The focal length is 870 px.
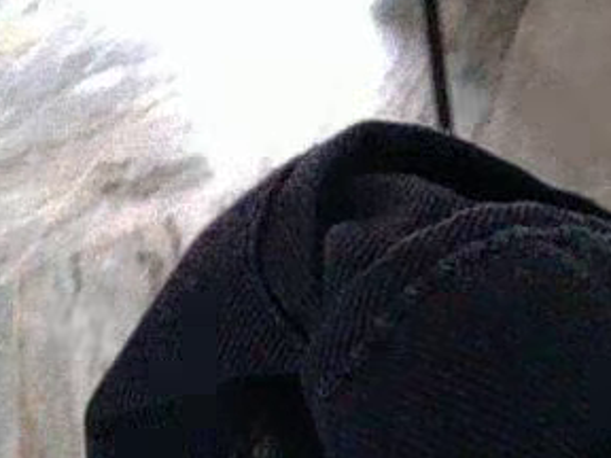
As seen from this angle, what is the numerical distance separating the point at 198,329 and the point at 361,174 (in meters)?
0.023

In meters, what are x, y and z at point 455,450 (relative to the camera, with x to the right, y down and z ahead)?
(0.010, 0.015, 0.057)

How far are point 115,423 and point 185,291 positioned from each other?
0.018 m

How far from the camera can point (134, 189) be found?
1.292 m

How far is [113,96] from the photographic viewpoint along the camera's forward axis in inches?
58.05

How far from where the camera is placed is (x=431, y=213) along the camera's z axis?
7.9 centimetres

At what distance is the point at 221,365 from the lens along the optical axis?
0.084 meters

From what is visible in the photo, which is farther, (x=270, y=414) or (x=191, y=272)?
(x=191, y=272)

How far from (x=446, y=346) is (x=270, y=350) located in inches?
0.89

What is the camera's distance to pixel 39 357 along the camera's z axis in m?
1.102

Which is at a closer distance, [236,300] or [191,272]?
[236,300]

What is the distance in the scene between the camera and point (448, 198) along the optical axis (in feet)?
0.269

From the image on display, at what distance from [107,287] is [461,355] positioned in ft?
3.746

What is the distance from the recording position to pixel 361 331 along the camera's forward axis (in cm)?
6.0

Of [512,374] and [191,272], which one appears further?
[191,272]

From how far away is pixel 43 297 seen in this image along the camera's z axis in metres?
1.175

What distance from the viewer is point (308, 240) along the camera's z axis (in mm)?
79

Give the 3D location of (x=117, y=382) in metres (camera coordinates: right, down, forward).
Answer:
(-0.022, 0.018, 0.102)

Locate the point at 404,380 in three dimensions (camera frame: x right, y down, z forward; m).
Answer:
(0.007, 0.010, 0.059)

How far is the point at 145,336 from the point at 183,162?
1.226 m

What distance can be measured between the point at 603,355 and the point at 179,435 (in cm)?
5.1
